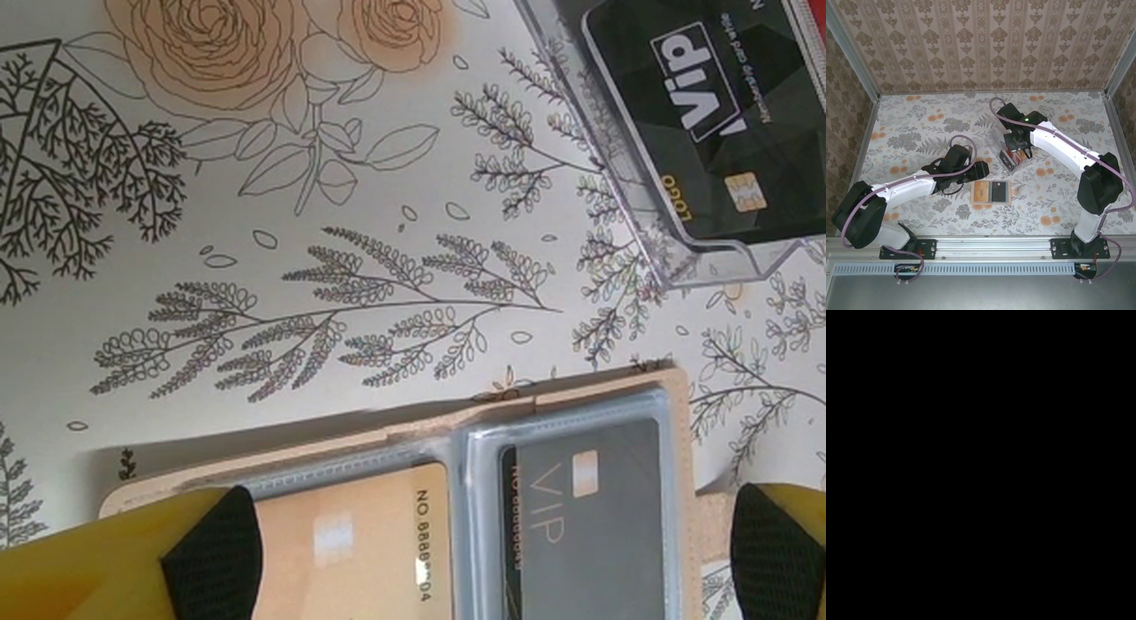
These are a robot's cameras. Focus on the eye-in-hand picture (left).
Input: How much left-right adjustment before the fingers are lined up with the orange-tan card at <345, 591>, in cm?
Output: 3.0cm to the left
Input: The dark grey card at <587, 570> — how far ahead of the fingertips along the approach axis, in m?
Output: 0.062m
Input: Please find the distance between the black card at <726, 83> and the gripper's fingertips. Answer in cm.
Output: 12.9cm
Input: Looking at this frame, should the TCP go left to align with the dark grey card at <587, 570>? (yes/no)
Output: no
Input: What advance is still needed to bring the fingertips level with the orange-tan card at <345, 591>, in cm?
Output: 3.5cm
